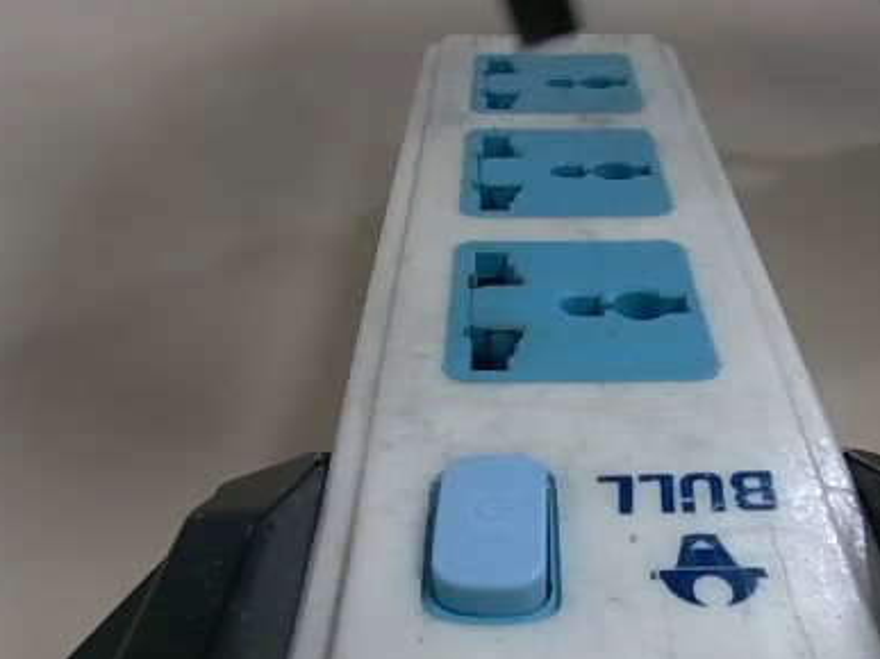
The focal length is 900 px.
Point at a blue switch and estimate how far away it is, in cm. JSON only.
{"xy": [494, 535], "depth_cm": 8.2}
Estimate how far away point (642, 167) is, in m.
0.15
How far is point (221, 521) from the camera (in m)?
0.08
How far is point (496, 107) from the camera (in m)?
0.17
